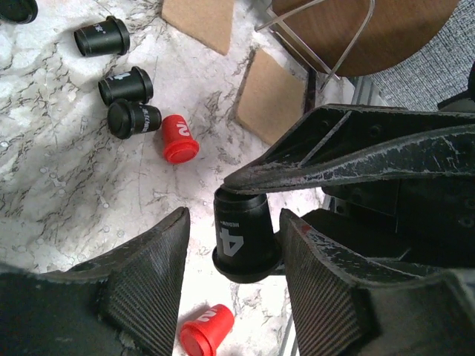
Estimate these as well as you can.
Depth-wise, along the approach, the black coffee capsule at column 129, row 119 lies in front of the fingers by 4.8 in.
Lining my fingers up with the black coffee capsule at column 129, row 119 takes a sideways move of 3.5 in to the left.
